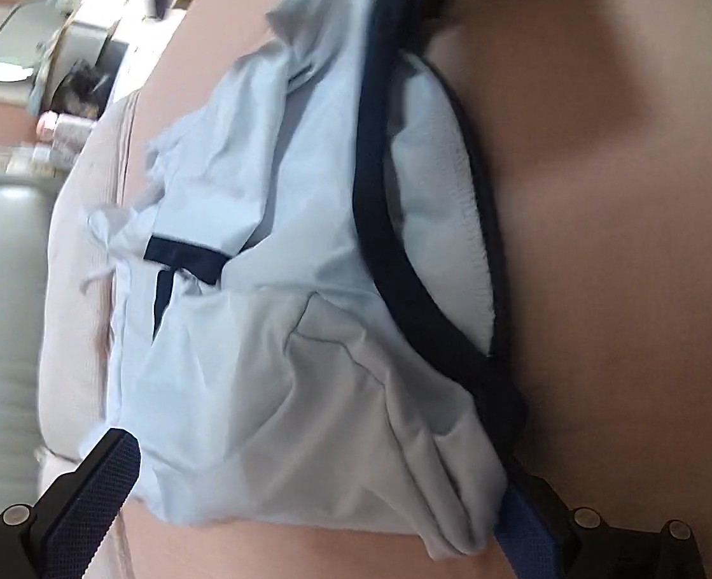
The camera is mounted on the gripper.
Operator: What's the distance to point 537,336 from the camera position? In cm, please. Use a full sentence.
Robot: Seen from the camera, point 537,336 lies at a depth of 10.9cm.
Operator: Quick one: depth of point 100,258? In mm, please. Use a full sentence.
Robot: From the lens, point 100,258 is about 461mm away.
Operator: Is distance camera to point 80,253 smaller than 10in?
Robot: no
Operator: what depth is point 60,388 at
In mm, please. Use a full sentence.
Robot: Point 60,388 lies at roughly 441mm from the camera.
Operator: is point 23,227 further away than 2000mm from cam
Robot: no
